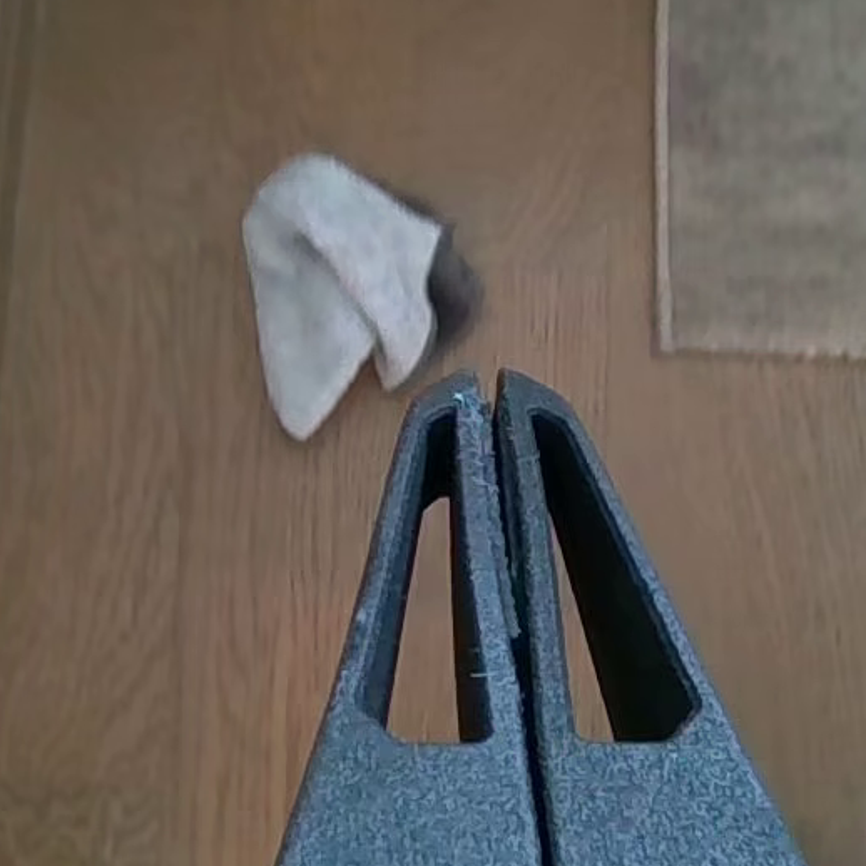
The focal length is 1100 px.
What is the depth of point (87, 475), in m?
0.652
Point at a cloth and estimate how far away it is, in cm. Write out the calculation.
Position in the image: (336, 243)
Edge pixels: (254, 305), (428, 278)
Apparent size = sqrt((428 - 254)**2 + (305 - 278)**2) = 176 px
Physical size ~ 10.2 cm
Depth = focal length * physical size / apparent size = 1100 * 10.2 / 176 = 63.8 cm
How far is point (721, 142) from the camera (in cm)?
67.2
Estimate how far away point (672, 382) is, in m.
0.664
